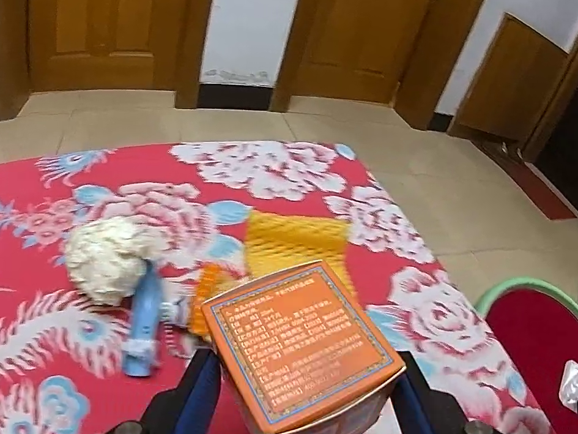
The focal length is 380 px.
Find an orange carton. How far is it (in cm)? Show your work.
Pixel: (304, 346)
Opposite edges: (235, 390), (379, 328)
Size in pixels = √((379 − 235)² + (390 − 328)²) = 157 px
Actual size ≈ 4.4 cm
Depth = focal length × actual size ÷ size in pixels = 380 × 4.4 ÷ 157 = 10.6 cm
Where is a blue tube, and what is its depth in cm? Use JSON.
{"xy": [145, 322], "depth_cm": 21.3}
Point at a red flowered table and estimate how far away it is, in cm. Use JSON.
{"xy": [7, 297], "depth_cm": 20.3}
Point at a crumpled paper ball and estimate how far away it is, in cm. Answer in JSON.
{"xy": [108, 261], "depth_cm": 19.7}
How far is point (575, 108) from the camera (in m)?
2.010
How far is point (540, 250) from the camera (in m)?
1.547
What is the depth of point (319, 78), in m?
1.916
